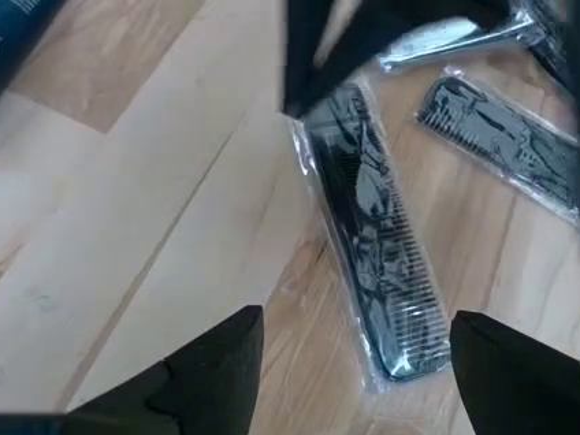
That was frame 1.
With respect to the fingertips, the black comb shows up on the right side of the frame.
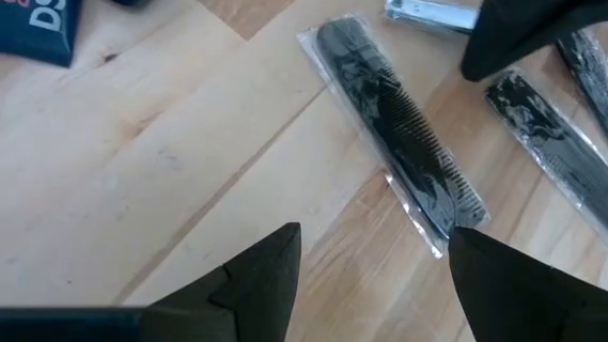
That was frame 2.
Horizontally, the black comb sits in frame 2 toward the right.
